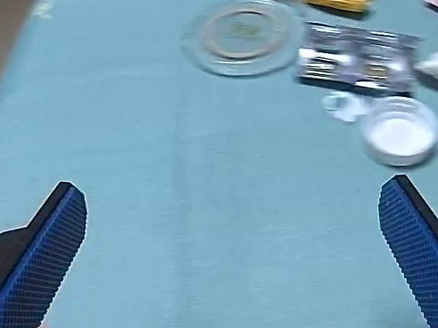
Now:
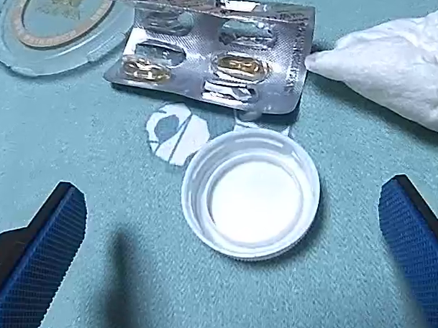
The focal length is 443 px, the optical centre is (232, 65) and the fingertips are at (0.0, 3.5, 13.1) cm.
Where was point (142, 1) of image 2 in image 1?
[309, 33]
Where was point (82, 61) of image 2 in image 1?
[270, 67]
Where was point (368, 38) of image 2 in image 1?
out of view
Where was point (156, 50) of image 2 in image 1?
[321, 62]
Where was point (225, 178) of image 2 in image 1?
[384, 124]
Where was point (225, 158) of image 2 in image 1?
[382, 113]
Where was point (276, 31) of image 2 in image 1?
[395, 51]
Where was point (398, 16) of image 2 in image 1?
out of view
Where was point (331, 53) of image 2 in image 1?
[427, 61]
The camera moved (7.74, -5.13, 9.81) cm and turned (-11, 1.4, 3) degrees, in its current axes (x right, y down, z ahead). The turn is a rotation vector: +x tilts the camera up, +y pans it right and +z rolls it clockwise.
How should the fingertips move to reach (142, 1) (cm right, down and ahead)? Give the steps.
Same point in image 1: (309, 33)
Lens distortion: small
Corrected for the turn = (309, 33) rotated by (11, -1.4, -3) degrees = (296, -58)
Parallax in x = 296 - 142 = 154 px
Pixels from centre = 296 - 232 = 64 px
Depth = (focal length × move right - pixels from centre × move ahead) / parallax = (443 × 7.74 - 64 × 9.81) / 154 = (3428.82 - 627.84) / 154 = 2800.98 / 154 = 18.2 cm
Right of the camera = (x - centre x) × depth / focal length = (142 - 232) × 18.2 / 443 = -3.7 cm
Down from the camera = (y - centre y) × depth / focal length = (1 - 65) × 18.2 / 443 = -2.6 cm
From the fingertips = (right, down, depth) - fingertips = (-3.7, -2.6, 18.2) - (0.0, 3.5, 13.1) = (-3.7, -6.1, 5.1) cm
Is that point where the fingertips would close? no
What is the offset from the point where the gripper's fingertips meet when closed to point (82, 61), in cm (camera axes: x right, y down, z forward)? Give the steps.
Same point in image 1: (270, 67)
Lens distortion: small
Corrected for the turn = (270, 67) rotated by (11, -1.4, -3) degrees = (257, -21)
Parallax in x = 257 - 82 = 175 px
Pixels from centre = 257 - 232 = 25 px
Depth = (focal length × move right - pixels from centre × move ahead) / parallax = (443 × 7.74 - 25 × 9.81) / 175 = (3428.82 - 245.25) / 175 = 3183.57 / 175 = 18.2 cm
Right of the camera ≈ -6.4 cm
Down from the camera ≈ -0.2 cm
From the fingertips = (right, down, depth) - fingertips = (-6.4, -0.2, 18.2) - (0.0, 3.5, 13.1) = (-6.4, -3.7, 5.1) cm
Is that point where the fingertips would close? no
